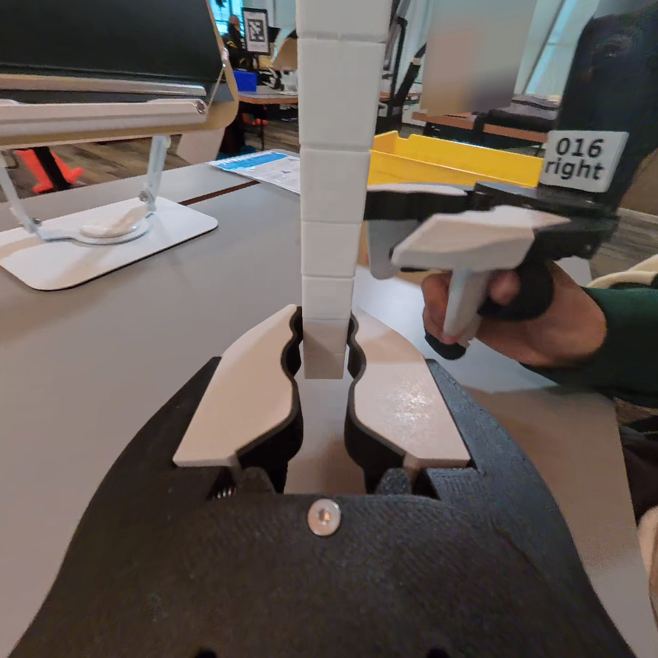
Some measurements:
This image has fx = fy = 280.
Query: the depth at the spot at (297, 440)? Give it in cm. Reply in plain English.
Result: Approximately 7.9 cm.
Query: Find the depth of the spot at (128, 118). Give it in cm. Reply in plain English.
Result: Approximately 24.4 cm.
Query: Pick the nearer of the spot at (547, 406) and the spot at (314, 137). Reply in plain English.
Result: The spot at (314, 137), I think.
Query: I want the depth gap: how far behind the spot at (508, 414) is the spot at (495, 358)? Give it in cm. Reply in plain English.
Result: My estimate is 4.2 cm.
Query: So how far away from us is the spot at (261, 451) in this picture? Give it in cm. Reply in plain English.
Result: 6.6 cm.
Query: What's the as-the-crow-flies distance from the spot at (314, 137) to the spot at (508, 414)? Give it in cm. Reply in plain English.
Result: Looks like 23.4 cm.
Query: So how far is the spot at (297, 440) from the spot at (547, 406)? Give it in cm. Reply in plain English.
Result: 23.8 cm or so.
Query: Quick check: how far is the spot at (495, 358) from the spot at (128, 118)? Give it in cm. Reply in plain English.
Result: approx 39.6 cm
